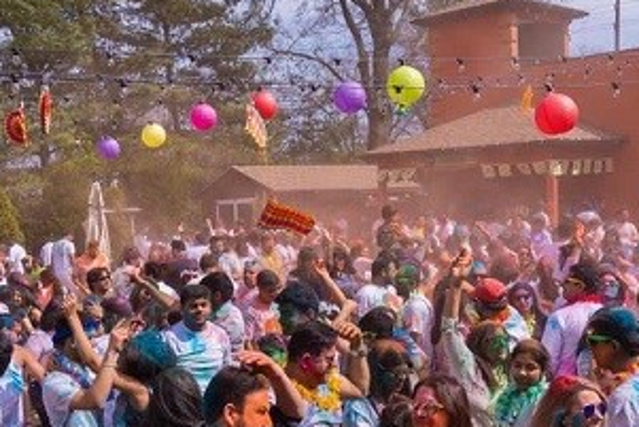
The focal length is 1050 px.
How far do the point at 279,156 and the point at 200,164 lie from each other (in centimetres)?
1163

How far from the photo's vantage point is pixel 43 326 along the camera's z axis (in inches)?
290

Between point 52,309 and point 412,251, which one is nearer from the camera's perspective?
point 52,309

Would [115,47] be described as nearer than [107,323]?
No

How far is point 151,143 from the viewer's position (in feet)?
54.6

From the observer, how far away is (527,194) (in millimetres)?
27376

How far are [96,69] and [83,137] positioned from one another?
2.04 meters

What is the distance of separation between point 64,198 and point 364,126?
21599mm

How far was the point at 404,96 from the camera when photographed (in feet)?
43.3

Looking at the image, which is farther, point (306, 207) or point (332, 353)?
point (306, 207)

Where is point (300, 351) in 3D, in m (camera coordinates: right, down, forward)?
(-0.09, 0.65, 4.90)

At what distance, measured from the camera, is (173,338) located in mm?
6386

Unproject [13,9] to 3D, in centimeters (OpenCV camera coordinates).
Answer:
(-879, -585, 3019)

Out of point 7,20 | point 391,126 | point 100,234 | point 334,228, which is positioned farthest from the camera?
point 391,126

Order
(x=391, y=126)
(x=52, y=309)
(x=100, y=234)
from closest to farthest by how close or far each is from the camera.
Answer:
(x=52, y=309) < (x=100, y=234) < (x=391, y=126)

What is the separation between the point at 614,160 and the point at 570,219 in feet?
43.7

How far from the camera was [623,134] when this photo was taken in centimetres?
2735

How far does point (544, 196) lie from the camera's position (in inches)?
1063

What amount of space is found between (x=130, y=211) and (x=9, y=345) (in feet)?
84.6

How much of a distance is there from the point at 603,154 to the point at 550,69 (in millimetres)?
3251

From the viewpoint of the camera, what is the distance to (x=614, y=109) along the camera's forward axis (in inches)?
1091

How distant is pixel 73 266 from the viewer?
14925mm

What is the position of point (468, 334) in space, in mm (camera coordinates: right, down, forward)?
(934, 763, 6604)
